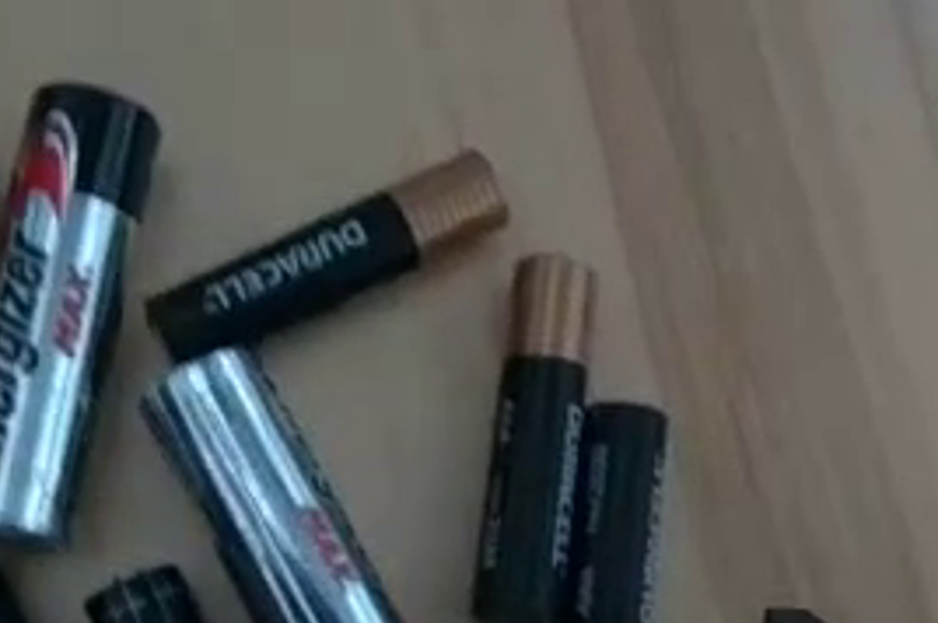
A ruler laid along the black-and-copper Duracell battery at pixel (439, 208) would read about 42 millimetres.
